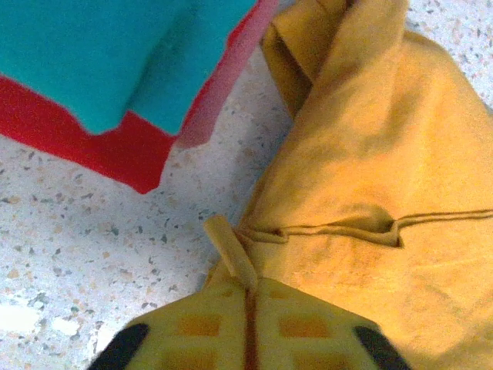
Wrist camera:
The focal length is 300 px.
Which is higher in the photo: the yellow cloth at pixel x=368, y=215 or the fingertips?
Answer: the yellow cloth at pixel x=368, y=215
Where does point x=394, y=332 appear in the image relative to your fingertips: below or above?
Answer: below
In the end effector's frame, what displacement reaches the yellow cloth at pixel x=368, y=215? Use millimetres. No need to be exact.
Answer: 45 to the right, 10 up and 30 forward
